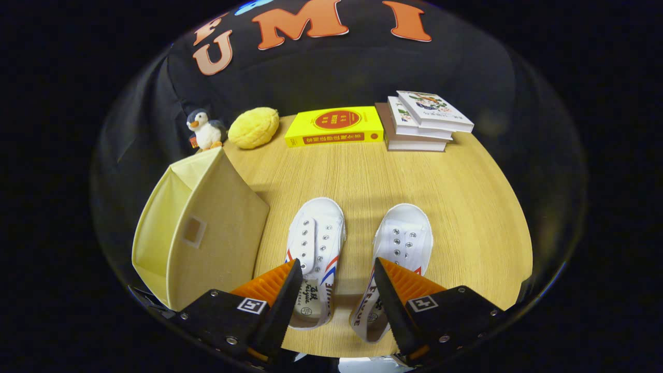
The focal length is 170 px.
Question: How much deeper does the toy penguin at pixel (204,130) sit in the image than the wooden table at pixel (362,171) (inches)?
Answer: 4.1 inches

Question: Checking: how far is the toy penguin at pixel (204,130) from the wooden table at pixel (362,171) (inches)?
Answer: 24.2 inches

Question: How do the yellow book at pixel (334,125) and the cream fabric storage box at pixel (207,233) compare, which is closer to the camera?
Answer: the cream fabric storage box

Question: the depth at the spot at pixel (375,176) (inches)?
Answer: 13.6 inches

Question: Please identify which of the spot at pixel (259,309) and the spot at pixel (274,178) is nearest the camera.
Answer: the spot at pixel (259,309)

